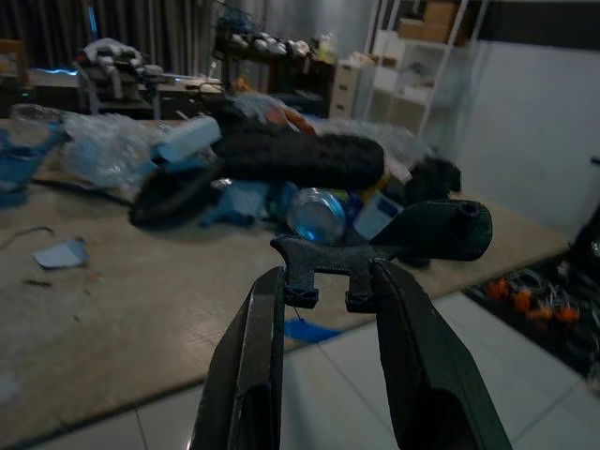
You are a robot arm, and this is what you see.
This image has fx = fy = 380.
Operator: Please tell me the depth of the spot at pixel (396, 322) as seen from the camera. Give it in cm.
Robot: 8.3 cm
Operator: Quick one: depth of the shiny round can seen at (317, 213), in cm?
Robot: 40.4 cm
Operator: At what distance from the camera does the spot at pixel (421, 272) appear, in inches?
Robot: 17.8 in
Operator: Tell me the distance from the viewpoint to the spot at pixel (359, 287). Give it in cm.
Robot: 10.9 cm
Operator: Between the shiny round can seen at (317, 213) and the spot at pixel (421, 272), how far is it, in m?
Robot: 0.150 m
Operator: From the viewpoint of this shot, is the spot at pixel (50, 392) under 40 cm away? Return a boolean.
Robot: True
